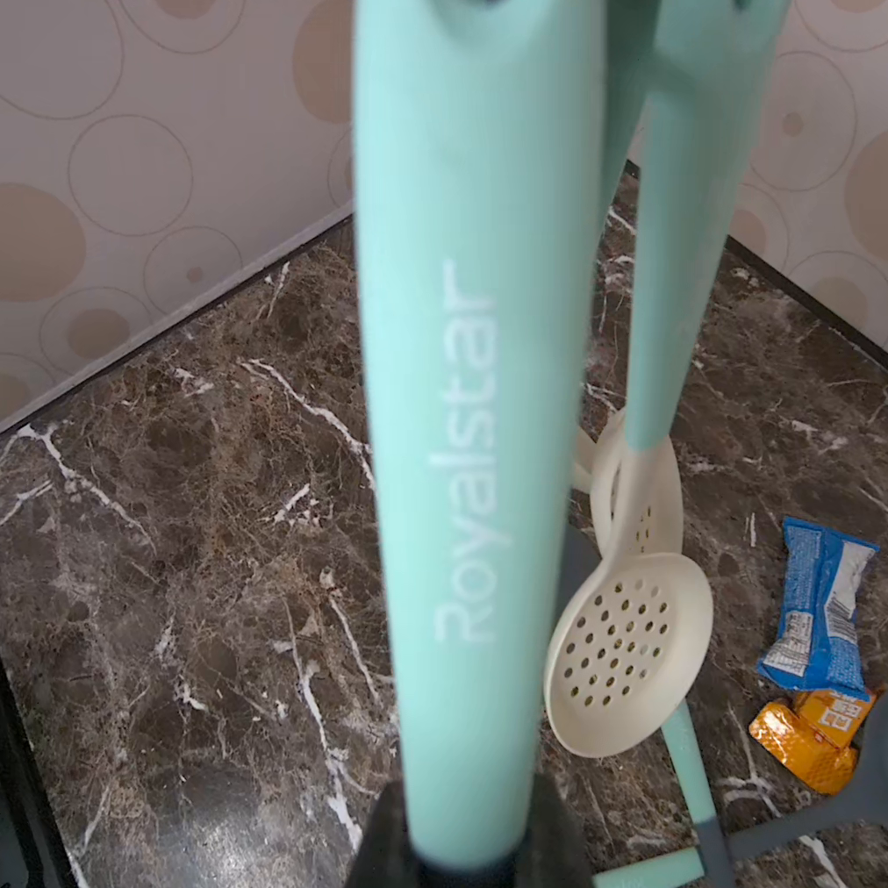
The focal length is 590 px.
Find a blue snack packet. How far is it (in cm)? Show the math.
Position in the image: (812, 658)
Edges: (813, 689), (841, 533)
Apparent size = √((841 - 813)² + (689 - 533)²) = 158 px
Physical size ≈ 10.9 cm
Depth = focal length · physical size / apparent size = 590 · 10.9 / 158 = 40.7 cm
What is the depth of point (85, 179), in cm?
50.6
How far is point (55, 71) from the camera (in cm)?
44.6
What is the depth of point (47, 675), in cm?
44.5
